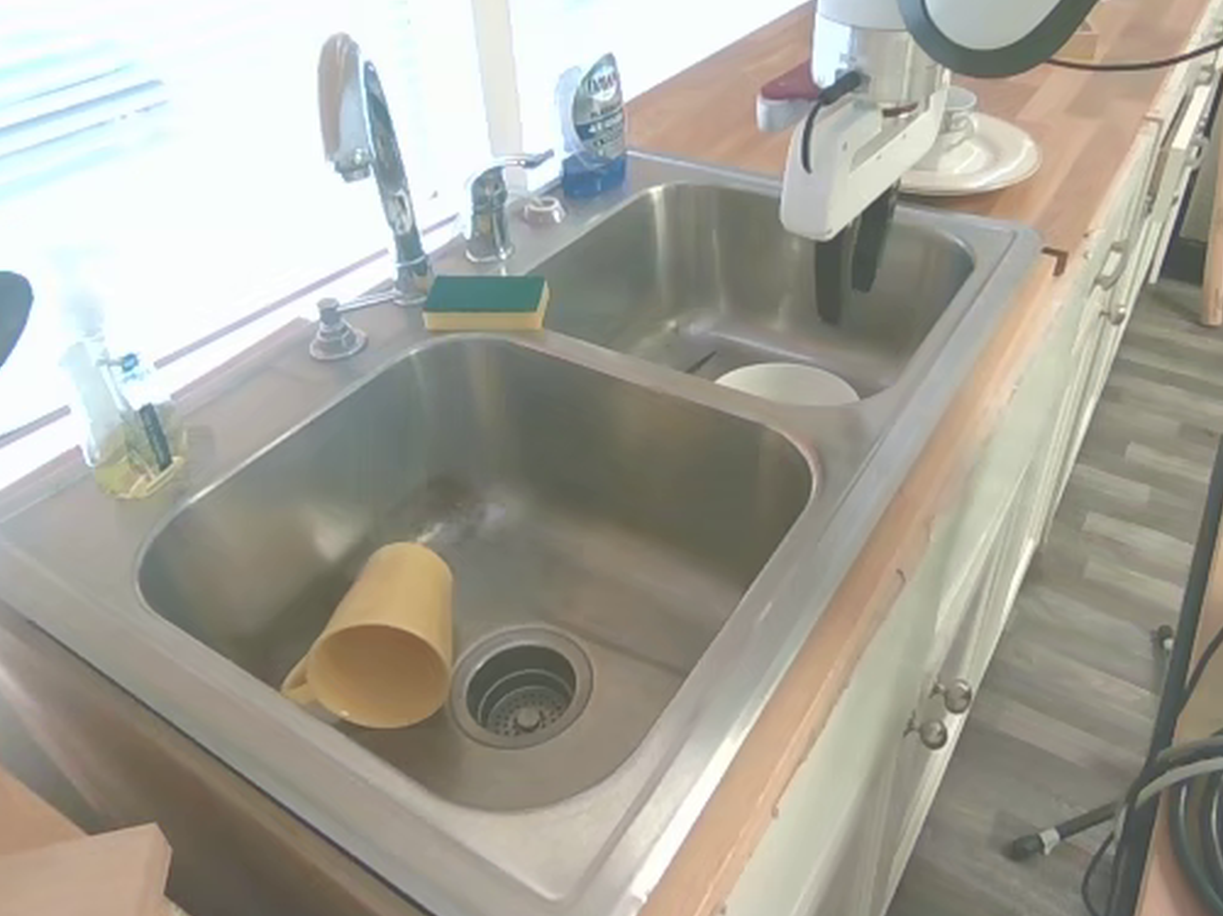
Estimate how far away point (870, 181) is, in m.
0.665
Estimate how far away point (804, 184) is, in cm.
61.6
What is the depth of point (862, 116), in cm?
61.9
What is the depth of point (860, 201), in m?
0.661
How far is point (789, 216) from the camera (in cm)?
63.1
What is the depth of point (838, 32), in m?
0.616
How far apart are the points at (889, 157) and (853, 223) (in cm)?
5.3
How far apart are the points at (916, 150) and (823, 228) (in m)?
0.151
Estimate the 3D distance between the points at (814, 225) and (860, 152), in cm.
6.3
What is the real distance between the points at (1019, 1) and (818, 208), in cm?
18.0
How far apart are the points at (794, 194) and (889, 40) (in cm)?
11.1
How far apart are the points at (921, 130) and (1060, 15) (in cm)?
24.5
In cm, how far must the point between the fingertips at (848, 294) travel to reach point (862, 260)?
3.4
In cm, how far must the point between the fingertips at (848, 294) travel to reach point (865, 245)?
4.2
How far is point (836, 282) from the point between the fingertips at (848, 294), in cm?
5.5
